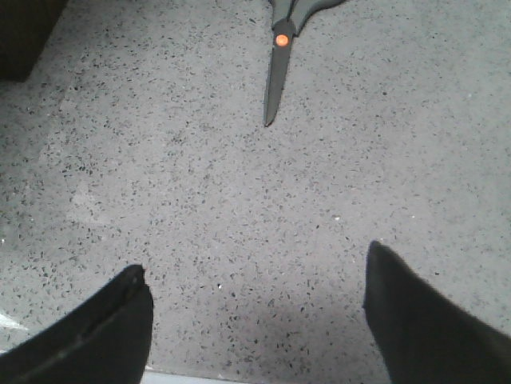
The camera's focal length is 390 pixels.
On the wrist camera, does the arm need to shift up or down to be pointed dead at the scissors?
Up
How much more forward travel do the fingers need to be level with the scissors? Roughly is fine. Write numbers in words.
Twenty-seven centimetres
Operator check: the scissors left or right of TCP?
Right
